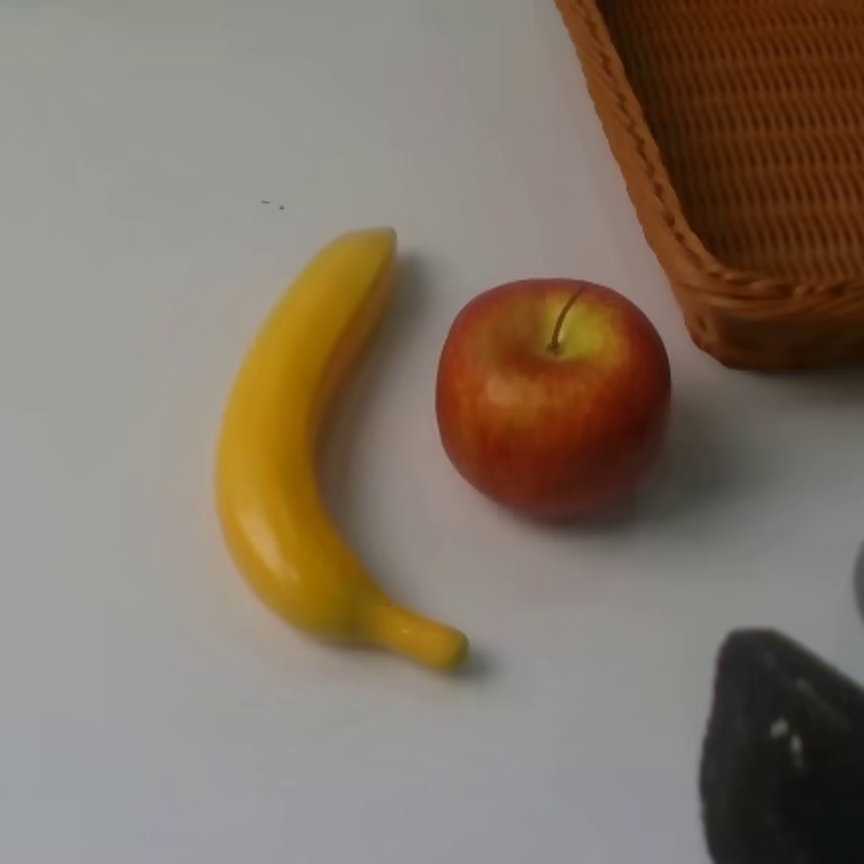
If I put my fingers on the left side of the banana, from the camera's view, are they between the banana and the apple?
no
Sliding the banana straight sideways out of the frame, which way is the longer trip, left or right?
right
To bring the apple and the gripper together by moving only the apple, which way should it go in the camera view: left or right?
left
